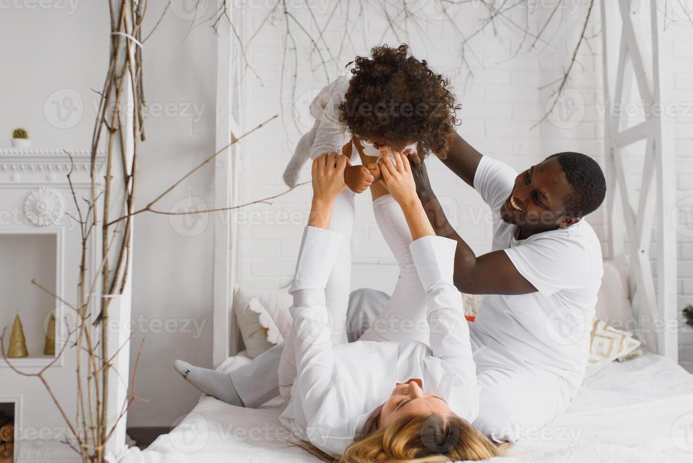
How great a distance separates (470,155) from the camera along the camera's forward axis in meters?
1.85

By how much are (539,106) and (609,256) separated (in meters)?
0.87

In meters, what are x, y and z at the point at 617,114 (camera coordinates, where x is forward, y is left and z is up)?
(2.61, -1.36, 0.59)

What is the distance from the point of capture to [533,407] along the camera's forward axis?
4.39 feet

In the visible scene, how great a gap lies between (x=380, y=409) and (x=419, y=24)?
7.06 feet

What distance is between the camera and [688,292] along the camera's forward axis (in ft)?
8.70

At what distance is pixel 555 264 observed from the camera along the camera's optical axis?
4.63 feet

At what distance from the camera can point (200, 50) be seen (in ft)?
7.38

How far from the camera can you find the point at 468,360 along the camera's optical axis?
125cm

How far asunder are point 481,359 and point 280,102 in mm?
1702

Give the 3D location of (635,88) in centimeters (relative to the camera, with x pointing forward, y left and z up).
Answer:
(281, -156, 77)

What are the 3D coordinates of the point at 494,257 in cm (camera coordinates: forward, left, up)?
(143, -40, -7)

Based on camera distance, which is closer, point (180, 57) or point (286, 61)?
point (180, 57)

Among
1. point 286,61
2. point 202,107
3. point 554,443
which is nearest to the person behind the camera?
point 554,443

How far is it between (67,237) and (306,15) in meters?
1.58

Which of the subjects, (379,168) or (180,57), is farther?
(180,57)

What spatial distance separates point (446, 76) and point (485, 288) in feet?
5.20

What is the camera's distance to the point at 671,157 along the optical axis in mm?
2264

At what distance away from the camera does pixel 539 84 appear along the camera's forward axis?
2.76 metres

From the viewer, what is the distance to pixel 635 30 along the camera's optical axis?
2418mm

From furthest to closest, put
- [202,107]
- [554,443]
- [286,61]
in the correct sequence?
[286,61] > [202,107] > [554,443]

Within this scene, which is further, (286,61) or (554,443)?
(286,61)

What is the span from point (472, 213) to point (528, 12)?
3.58 feet
